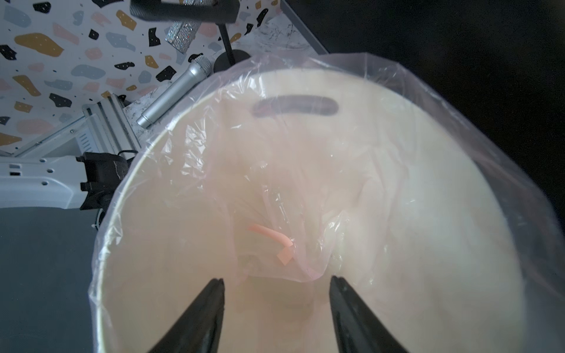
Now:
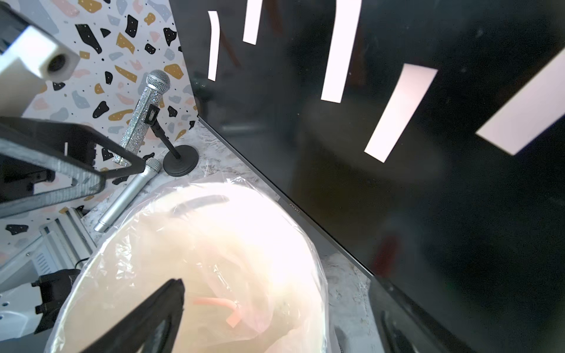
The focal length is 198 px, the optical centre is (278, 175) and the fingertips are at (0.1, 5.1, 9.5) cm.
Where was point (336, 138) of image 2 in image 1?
out of view
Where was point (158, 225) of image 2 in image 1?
[235, 121]
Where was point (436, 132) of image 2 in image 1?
out of view
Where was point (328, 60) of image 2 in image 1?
out of view
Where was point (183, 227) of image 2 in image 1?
[262, 133]
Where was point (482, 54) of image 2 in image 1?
out of view
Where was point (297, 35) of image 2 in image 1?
out of view
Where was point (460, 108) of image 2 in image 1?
out of view
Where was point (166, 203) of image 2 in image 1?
[263, 84]
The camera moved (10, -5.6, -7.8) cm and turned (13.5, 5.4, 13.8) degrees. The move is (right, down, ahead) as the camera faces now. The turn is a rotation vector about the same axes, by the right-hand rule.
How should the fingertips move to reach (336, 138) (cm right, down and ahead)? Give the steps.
In image 1: out of view, so can't triangulate
Estimated depth ≈ 21.9 cm
Right of the camera ≈ 6.4 cm
Down from the camera ≈ -3.8 cm
From the fingertips = (right, down, depth) − fingertips = (6.4, -3.8, 21.9) − (0.1, 5.1, 9.5) = (6.3, -8.9, 12.4) cm
Would the fingertips close on that exact spot? no
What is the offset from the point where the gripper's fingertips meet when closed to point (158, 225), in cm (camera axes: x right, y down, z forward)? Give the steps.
In image 1: (235, 121)
Lens distortion: small
Corrected for the turn = (235, 121) rotated by (-13.5, -5.4, -13.8) degrees = (210, 182)
Parallax in x = 210 − 158 = 52 px
Pixels from centre = 210 − 278 = -68 px
Depth = (focal length × move right − pixels from centre × move ahead) ÷ parallax = (198 × 10 − (-68) × (-7.8)) ÷ 52 = (1980 − 530.4) ÷ 52 = 1449.6 ÷ 52 = 27.9 cm
Right of the camera ≈ -16.9 cm
Down from the camera ≈ 6.7 cm
From the fingertips = (right, down, depth) − fingertips = (-16.9, 6.7, 27.9) − (0.1, 5.1, 9.5) = (-17.0, 1.6, 18.4) cm
Would the fingertips close on that exact spot? no
